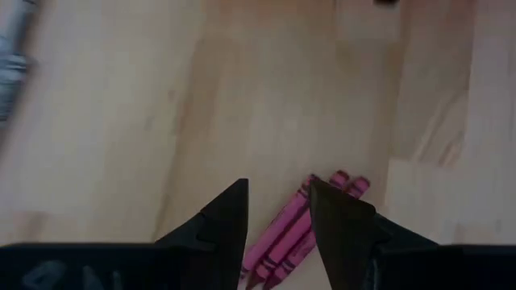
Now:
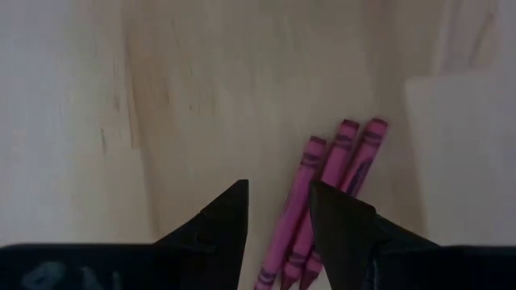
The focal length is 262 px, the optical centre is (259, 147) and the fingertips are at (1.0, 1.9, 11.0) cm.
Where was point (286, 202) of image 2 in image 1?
[274, 219]
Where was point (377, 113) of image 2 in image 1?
[364, 174]
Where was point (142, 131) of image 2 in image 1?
[183, 124]
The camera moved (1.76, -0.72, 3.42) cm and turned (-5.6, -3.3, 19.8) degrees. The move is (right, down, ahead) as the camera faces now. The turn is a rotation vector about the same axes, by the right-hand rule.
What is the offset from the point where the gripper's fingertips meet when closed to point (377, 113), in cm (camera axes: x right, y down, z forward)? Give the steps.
Match in image 1: (364, 174)
Lens distortion: small
Corrected for the turn = (364, 174) rotated by (5.6, 3.3, -19.8) degrees = (380, 108)
Shift in y = 108 - 113 = -5 px, too small to triangulate
Depth by eye: about 12.9 cm
Right of the camera = (x - centre x) * depth / focal length = (377 - 259) * 12.9 / 262 = 5.8 cm
Down from the camera = (y - centre y) * depth / focal length = (113 - 147) * 12.9 / 262 = -1.7 cm
Offset = (right, down, depth) - fingertips = (5.8, -1.7, 12.9) - (1.0, 1.9, 11.0) = (4.8, -3.6, 1.9) cm
Would the fingertips close on that exact spot? no
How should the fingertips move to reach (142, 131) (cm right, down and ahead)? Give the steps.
Match in image 1: (183, 124)
Lens distortion: small
Corrected for the turn = (183, 124) rotated by (5.6, 3.3, -19.8) degrees = (191, 123)
Shift in x = 191 - 142 = 49 px
Pixels from centre = 191 - 259 = -68 px
Depth = (focal length * move right - pixels from centre * move ahead) / shift = (262 * 1.76 - (-68) * 3.42) / 49 = (461.12 - (-232.56)) / 49 = 693.68 / 49 = 14.2 cm
Right of the camera = (x - centre x) * depth / focal length = (142 - 259) * 14.2 / 262 = -6.3 cm
Down from the camera = (y - centre y) * depth / focal length = (131 - 147) * 14.2 / 262 = -0.9 cm
Offset = (right, down, depth) - fingertips = (-6.3, -0.9, 14.2) - (1.0, 1.9, 11.0) = (-7.3, -2.8, 3.2) cm
Would the fingertips close on that exact spot? no
